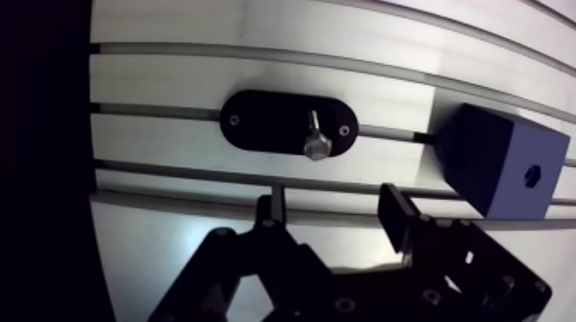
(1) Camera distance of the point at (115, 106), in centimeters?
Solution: approximately 24.9cm
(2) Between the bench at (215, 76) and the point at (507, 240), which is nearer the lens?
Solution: the bench at (215, 76)
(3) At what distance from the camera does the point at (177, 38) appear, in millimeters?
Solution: approximately 226mm
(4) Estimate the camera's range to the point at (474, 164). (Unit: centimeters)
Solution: approximately 22.4cm
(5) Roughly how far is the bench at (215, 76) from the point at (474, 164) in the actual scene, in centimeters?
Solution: approximately 21.1cm
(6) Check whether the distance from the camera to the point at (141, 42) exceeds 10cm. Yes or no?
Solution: yes
